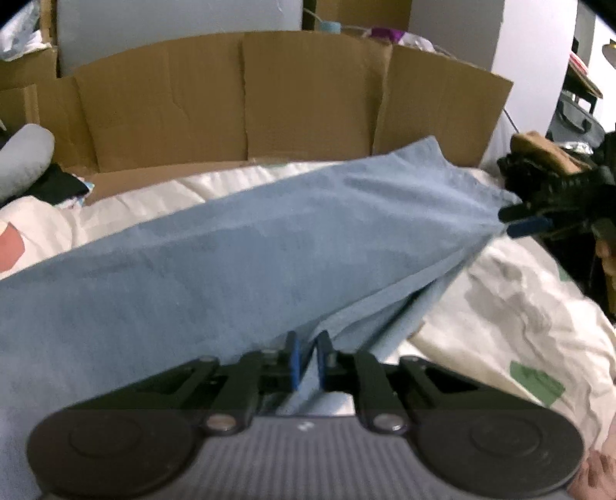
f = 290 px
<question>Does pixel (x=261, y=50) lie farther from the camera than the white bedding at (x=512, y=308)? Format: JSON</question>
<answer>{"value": true}</answer>
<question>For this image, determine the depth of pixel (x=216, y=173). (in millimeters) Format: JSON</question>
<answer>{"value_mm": 395}</answer>
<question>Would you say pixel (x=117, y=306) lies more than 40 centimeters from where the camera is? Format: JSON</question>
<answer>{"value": false}</answer>
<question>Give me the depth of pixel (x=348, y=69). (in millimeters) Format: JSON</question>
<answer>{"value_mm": 391}</answer>
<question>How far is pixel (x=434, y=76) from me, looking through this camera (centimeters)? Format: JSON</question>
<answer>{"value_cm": 38.8}</answer>
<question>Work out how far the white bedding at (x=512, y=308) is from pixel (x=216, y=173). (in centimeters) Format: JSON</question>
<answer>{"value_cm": 43.4}</answer>
